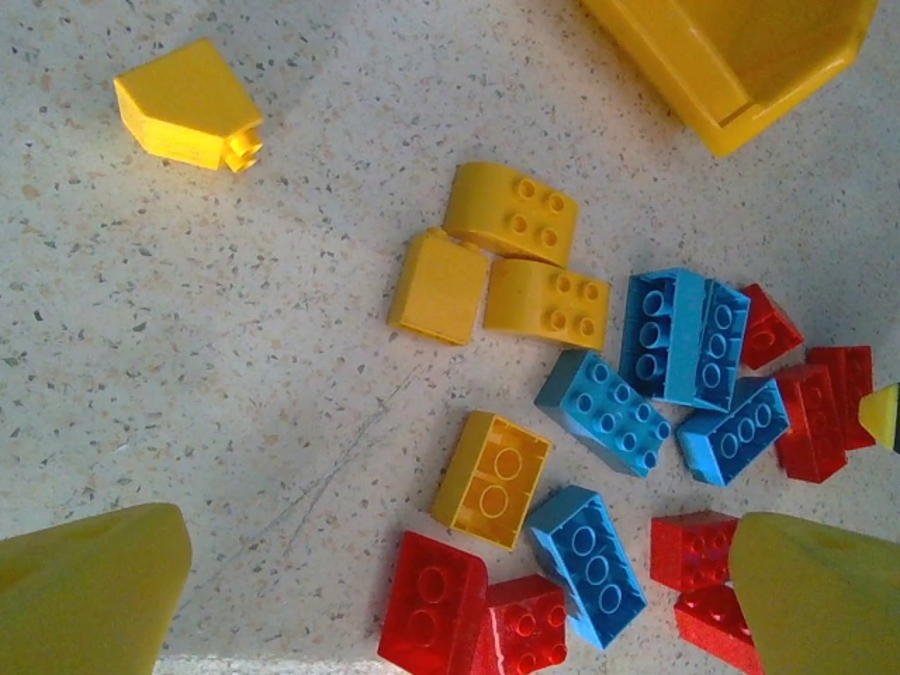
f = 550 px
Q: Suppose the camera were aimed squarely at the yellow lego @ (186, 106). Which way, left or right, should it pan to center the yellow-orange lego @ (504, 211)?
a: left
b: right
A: b
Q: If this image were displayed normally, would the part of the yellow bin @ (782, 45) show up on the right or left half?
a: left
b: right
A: b
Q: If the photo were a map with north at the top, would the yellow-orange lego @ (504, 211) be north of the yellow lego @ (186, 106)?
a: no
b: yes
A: a
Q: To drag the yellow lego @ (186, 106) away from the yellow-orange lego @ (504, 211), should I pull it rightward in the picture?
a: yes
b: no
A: b
